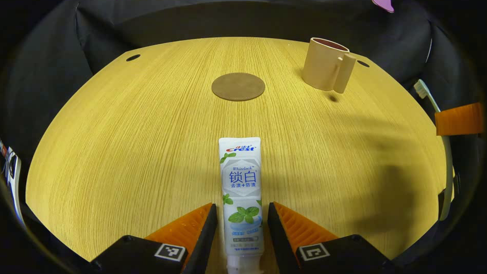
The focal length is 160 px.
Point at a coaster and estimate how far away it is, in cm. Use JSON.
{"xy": [238, 87], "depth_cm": 25.5}
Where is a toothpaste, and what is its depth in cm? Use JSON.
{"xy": [241, 198], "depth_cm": 13.2}
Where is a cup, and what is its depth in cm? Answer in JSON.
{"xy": [323, 71], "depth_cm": 23.7}
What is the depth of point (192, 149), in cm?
18.1
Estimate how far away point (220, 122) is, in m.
0.209
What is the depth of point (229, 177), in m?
0.144
